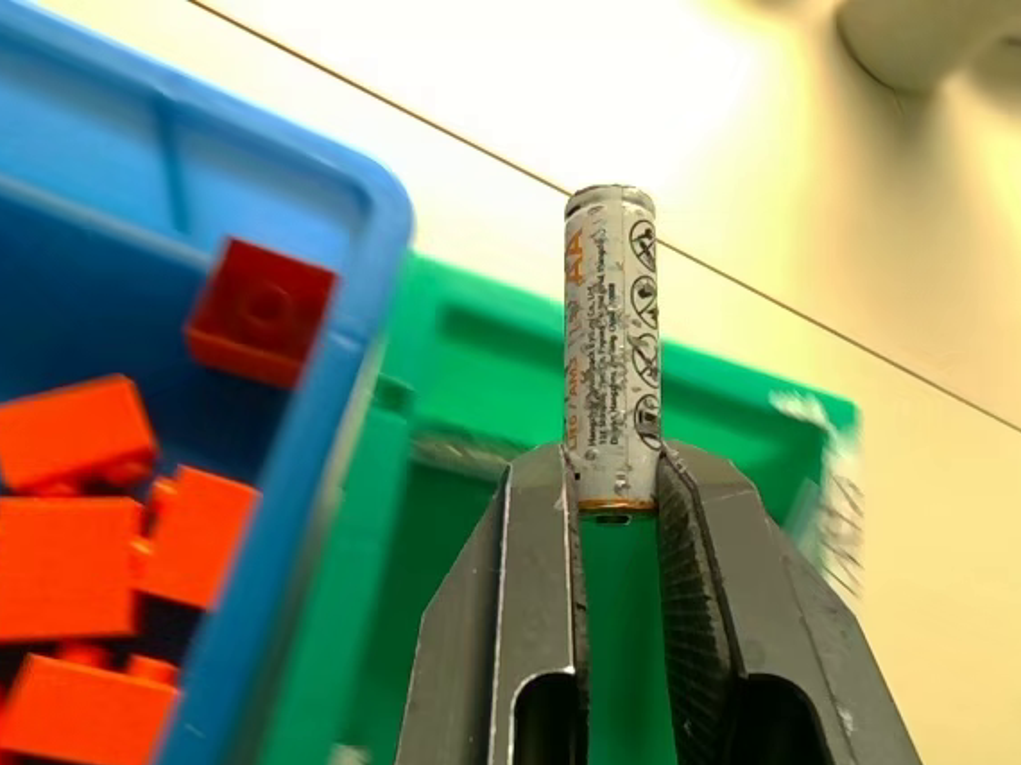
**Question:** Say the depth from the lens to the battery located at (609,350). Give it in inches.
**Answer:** 3.9 inches

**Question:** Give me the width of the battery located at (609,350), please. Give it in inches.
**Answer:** 0.5 inches

